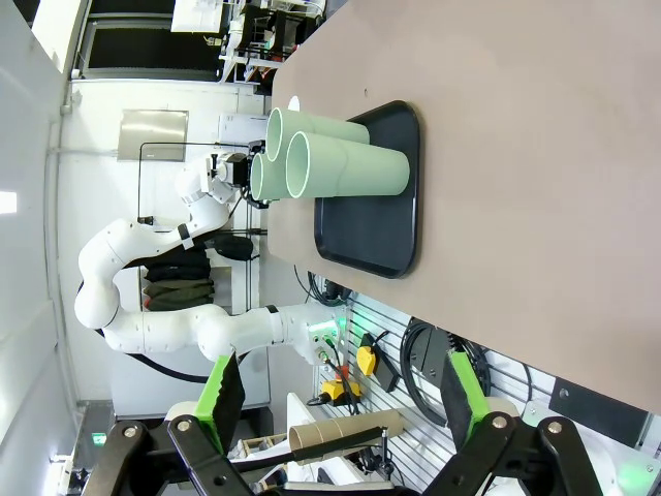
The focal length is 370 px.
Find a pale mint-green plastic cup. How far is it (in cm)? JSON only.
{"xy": [326, 167], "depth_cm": 44.9}
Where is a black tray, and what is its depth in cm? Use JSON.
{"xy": [366, 233], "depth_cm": 63.4}
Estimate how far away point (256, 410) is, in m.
4.73
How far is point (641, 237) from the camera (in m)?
0.23
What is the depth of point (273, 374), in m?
4.42
